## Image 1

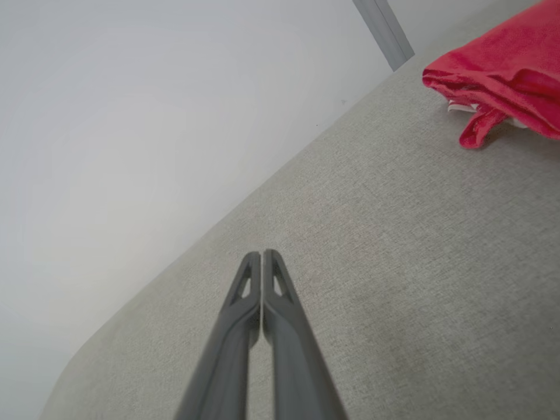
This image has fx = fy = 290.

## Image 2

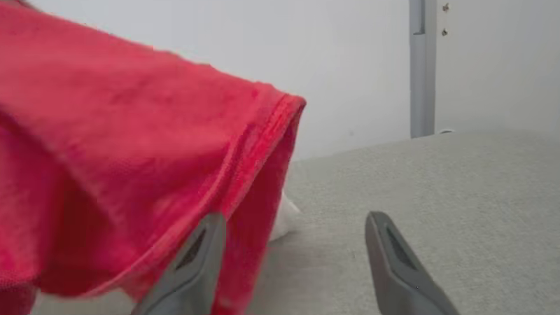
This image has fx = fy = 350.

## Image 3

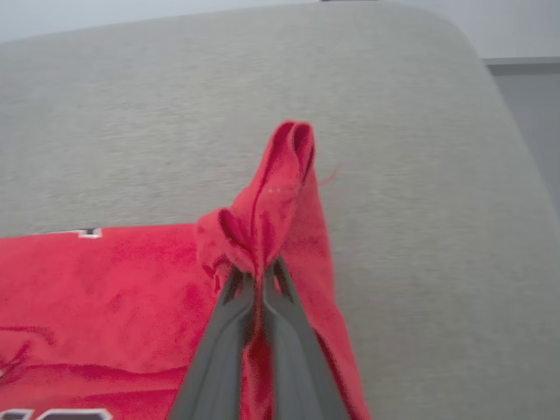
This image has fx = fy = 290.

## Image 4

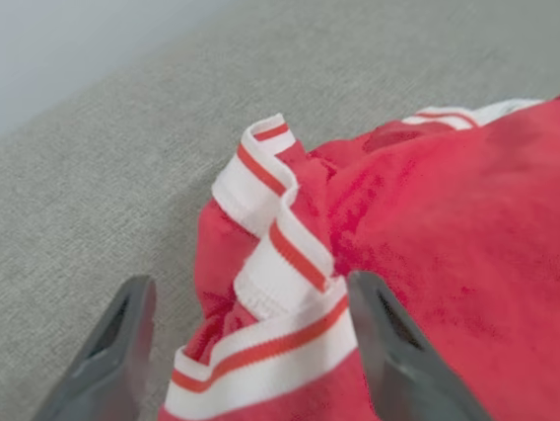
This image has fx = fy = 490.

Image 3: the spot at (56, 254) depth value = 16.2 centimetres.
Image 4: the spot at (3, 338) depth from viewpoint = 19.3 centimetres.
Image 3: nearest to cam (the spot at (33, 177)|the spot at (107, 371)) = The spot at (107, 371).
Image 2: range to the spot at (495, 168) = 33.4 centimetres.
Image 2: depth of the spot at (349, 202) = 31.8 centimetres.
